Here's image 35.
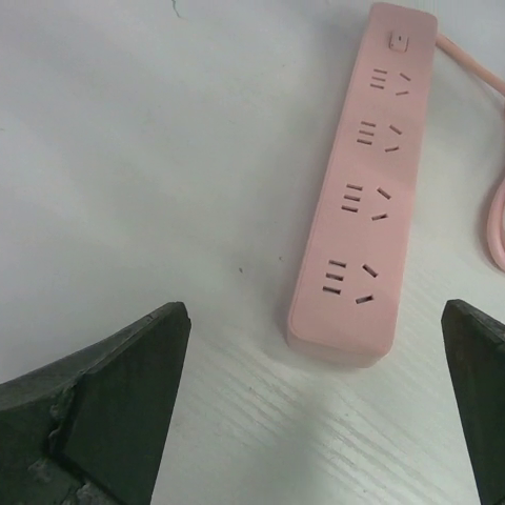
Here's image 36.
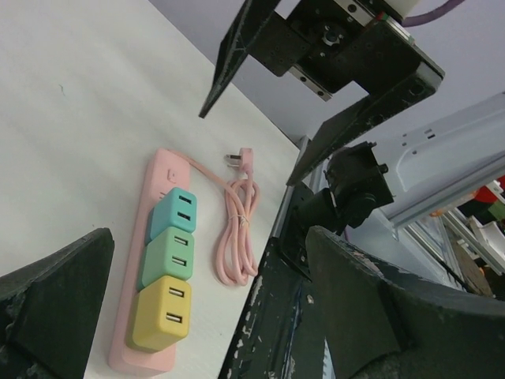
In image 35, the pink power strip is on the right.
